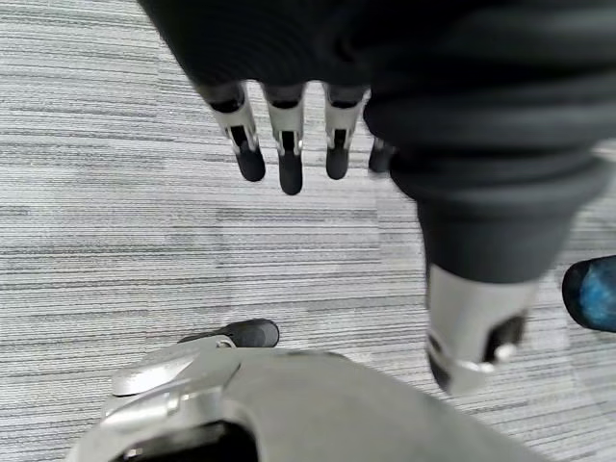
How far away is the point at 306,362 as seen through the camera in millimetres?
140

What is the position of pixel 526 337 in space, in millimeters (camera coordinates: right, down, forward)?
(478, 222, 665)

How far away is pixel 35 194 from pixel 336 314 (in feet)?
1.895

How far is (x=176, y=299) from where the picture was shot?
0.522 metres

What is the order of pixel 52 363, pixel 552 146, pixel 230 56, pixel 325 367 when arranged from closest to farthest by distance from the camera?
1. pixel 552 146
2. pixel 230 56
3. pixel 325 367
4. pixel 52 363

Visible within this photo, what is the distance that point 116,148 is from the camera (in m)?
0.540

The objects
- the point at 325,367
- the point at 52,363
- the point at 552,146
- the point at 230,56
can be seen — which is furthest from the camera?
the point at 52,363

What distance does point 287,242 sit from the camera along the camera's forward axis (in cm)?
58.1

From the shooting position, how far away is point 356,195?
630 millimetres

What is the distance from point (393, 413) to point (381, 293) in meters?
0.521

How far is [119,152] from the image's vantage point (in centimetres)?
53.9

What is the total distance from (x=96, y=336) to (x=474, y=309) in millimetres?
602

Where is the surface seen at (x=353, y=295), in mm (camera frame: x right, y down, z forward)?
(75, 114, 592)

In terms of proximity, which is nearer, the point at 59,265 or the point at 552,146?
the point at 552,146

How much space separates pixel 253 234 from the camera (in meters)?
0.569

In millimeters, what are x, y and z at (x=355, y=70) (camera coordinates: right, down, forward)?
(8, -35, 60)

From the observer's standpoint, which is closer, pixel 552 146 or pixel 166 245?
pixel 552 146

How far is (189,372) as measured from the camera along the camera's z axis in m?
0.160

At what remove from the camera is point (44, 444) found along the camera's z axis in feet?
1.478

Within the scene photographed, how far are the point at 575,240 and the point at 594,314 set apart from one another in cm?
20.3

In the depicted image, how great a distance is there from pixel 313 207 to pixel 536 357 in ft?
2.002

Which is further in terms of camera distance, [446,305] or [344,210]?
[344,210]

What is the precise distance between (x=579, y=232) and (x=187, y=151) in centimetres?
95.8
